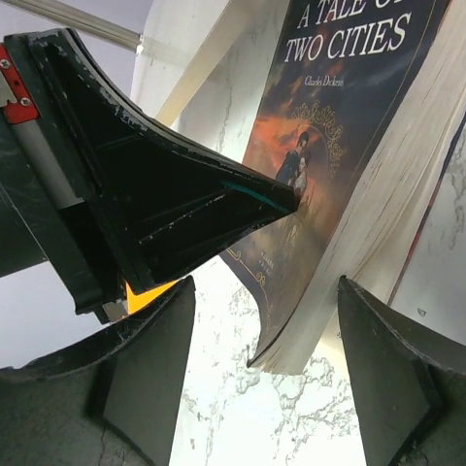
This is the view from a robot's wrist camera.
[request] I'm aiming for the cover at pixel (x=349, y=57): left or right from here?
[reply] Right!
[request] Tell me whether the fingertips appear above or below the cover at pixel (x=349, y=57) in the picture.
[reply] The fingertips appear below the cover at pixel (x=349, y=57) in the picture.
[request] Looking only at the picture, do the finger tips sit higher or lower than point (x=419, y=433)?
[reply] In the picture, the finger tips appear higher than point (x=419, y=433).
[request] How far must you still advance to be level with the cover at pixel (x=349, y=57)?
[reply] Around 9.0cm to go.
